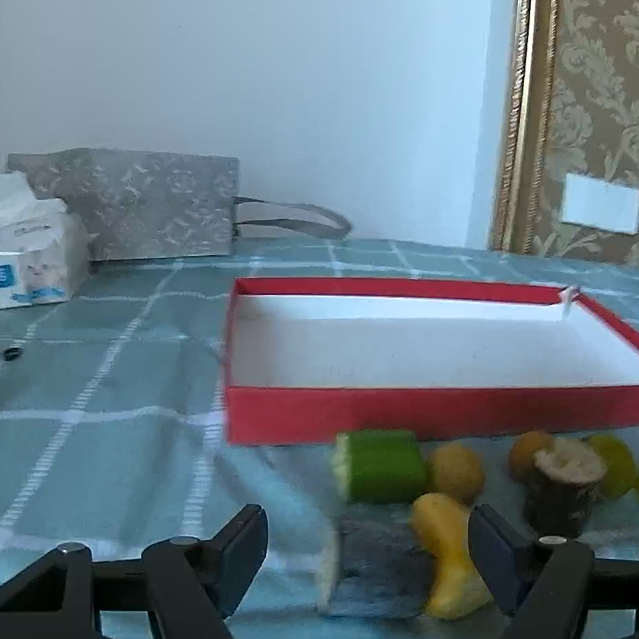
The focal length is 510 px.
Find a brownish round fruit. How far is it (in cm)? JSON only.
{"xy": [455, 471], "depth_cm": 22.3}
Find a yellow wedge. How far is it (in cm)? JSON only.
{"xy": [444, 556], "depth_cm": 16.9}
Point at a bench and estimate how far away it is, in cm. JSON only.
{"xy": [101, 375], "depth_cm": 30.6}
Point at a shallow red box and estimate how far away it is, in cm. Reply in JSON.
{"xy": [455, 409], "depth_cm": 26.8}
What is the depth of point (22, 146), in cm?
67.9
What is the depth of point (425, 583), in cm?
16.2
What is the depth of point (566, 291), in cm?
46.5
